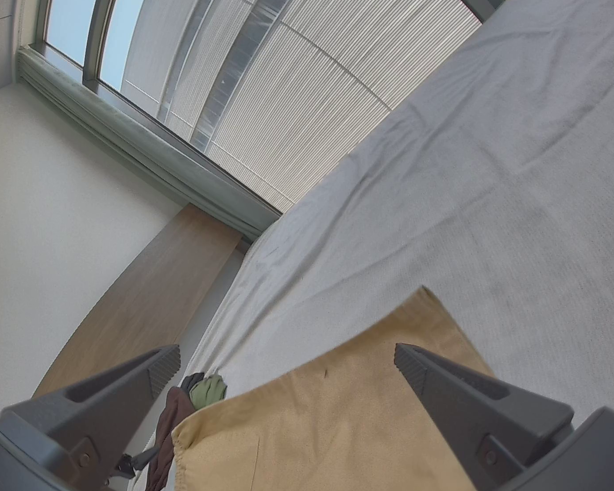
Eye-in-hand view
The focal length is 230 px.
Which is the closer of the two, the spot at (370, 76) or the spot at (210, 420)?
the spot at (210, 420)
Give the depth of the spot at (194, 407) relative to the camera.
40.9 centimeters
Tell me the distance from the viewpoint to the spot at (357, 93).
81.6 centimeters
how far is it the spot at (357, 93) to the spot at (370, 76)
8.8 centimeters
